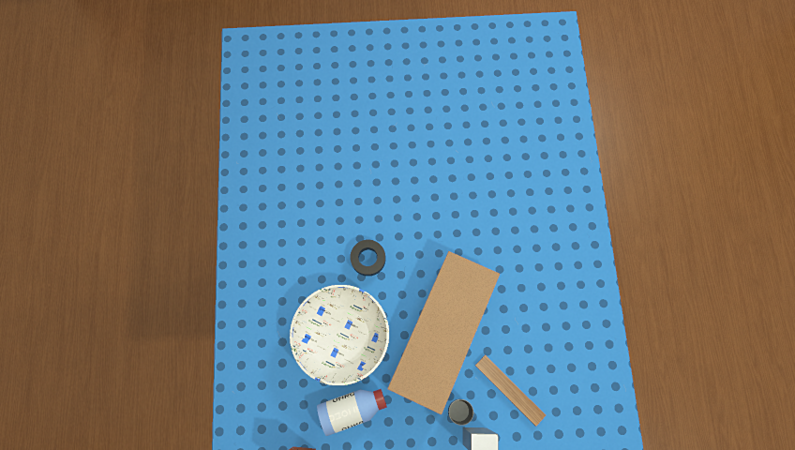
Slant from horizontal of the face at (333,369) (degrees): 43
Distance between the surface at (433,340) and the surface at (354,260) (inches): 7.5
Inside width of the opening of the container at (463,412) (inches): 1.4
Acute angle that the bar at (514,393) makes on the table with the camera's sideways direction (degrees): 45
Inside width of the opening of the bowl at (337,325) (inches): 5.9
